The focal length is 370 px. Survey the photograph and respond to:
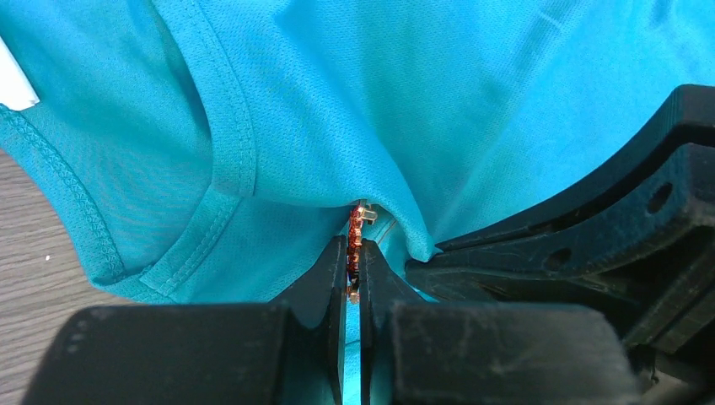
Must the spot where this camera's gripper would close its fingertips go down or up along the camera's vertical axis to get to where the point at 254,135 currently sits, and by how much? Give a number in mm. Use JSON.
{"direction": "up", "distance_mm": 44}

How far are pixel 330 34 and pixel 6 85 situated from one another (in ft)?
0.396

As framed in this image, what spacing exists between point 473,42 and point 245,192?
0.139 metres

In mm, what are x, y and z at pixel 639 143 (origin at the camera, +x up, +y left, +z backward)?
(17, -79, -101)

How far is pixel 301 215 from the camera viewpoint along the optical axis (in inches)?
6.22

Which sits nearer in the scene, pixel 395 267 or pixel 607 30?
pixel 395 267

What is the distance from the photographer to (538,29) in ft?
0.663

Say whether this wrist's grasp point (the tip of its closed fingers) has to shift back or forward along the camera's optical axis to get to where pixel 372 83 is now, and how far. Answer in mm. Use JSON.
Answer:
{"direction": "forward", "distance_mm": 24}

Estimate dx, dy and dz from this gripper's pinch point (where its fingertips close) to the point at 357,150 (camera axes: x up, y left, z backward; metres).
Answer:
(0.038, -0.003, 0.013)

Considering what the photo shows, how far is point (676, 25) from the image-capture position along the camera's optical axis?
0.242m

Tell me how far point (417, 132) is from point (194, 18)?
10.9cm

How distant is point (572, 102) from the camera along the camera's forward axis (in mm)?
221

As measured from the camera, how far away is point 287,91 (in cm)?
13.5

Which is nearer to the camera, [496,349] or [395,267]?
[496,349]

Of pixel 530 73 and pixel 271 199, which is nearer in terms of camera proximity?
pixel 271 199

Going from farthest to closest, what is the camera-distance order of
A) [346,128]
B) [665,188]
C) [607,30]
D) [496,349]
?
[607,30], [346,128], [665,188], [496,349]

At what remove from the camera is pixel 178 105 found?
14.1 cm

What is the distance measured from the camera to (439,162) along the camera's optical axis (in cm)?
19.2

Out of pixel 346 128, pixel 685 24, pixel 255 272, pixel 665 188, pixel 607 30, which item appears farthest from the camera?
pixel 685 24

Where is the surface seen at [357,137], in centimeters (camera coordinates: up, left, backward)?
(2.5, 0.0, -13.7)

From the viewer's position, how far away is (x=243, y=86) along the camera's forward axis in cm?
13.4

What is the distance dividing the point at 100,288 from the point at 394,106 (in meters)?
0.149

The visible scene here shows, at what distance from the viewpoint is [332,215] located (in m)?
0.157

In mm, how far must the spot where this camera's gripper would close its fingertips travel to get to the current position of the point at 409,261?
32

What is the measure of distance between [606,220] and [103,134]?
0.567ft

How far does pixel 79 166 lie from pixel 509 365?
0.161 m

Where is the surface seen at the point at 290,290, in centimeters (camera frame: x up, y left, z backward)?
(-2.2, 1.7, -9.2)
